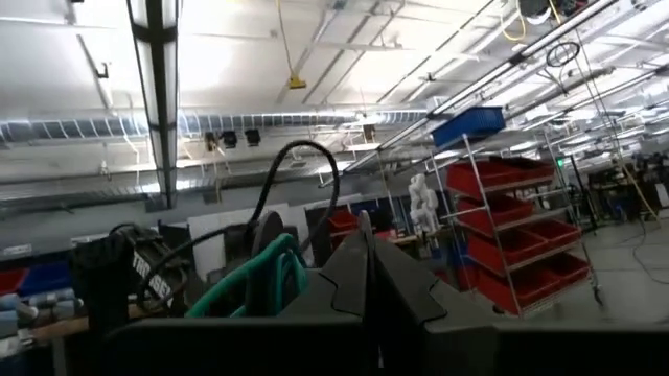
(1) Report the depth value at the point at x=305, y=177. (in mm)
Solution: 5566 mm
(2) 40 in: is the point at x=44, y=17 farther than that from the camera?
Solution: Yes
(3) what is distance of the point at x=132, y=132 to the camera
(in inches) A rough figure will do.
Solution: 133 in
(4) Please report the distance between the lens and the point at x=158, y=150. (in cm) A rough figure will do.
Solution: 318 cm
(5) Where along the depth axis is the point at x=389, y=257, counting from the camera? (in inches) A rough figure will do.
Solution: 3 in
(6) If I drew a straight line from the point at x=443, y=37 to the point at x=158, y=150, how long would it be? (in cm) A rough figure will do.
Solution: 318 cm
